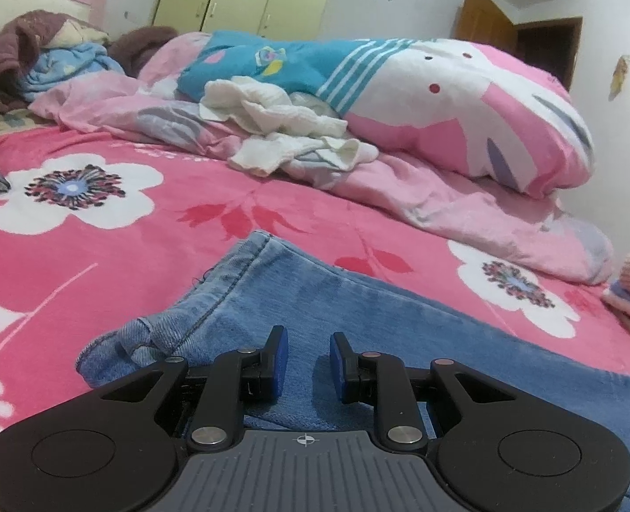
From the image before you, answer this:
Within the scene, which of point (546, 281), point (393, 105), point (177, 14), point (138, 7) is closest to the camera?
point (546, 281)

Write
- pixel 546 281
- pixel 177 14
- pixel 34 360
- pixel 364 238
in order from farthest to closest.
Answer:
pixel 177 14
pixel 546 281
pixel 364 238
pixel 34 360

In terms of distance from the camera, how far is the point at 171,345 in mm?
116

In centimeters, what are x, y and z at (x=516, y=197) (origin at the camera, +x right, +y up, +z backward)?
(46.6, 13.8, -65.9)

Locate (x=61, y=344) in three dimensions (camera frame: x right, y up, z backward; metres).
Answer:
(-0.132, -0.045, -0.132)

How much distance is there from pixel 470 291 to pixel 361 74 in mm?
479

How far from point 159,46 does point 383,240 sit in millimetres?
1029

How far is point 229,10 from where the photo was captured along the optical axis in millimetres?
1531

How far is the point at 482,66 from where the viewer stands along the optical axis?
560 millimetres

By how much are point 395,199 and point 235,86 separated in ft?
1.142

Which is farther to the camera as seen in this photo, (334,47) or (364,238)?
(334,47)

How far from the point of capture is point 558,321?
0.357 metres

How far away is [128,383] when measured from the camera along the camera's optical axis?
0.074 meters

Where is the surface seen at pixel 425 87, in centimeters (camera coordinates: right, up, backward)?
(21.9, 33.1, -56.9)

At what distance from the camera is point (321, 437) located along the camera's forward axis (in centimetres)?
6.1

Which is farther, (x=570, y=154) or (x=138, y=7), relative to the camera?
(x=138, y=7)

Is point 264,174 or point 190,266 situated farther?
point 264,174

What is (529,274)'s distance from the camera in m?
0.496

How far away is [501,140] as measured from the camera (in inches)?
22.63

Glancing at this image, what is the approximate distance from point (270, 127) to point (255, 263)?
432mm

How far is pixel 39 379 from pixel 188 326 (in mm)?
84

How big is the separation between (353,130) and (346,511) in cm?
69.7

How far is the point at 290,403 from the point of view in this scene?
129 mm
